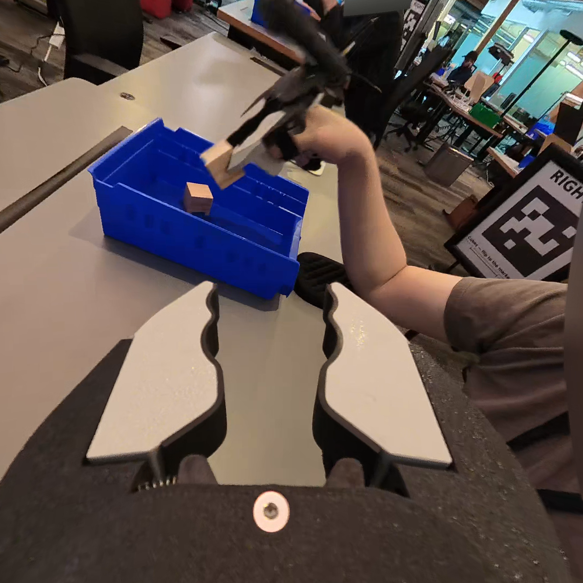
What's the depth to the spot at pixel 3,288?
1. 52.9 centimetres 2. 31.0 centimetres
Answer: 2
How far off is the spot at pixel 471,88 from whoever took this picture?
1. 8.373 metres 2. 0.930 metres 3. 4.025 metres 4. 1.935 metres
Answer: 3
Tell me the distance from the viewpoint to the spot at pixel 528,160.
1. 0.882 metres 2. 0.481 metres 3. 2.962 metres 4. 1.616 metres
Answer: 3
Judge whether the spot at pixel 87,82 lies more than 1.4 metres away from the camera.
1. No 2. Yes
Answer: 1
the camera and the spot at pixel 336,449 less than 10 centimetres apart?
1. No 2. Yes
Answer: 2
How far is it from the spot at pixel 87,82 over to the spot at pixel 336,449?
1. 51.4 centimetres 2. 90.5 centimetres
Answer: 2
